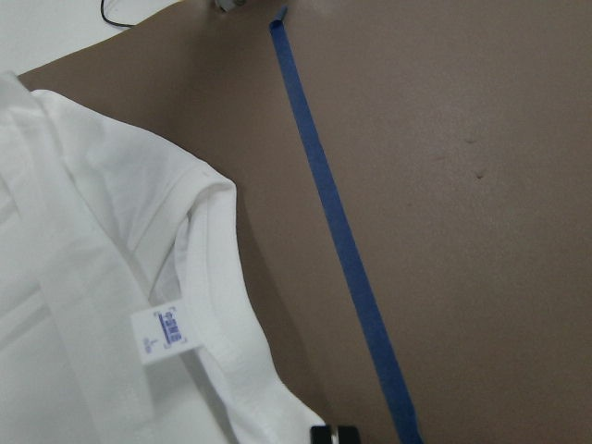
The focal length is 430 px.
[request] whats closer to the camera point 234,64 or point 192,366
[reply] Point 192,366
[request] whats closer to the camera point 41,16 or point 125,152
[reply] Point 125,152
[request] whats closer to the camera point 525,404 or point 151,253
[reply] Point 525,404
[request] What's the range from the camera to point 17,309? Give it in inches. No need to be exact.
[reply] 10 inches
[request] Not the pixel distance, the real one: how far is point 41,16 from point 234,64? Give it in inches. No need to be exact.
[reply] 17 inches
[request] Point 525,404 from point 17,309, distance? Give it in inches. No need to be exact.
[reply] 10 inches
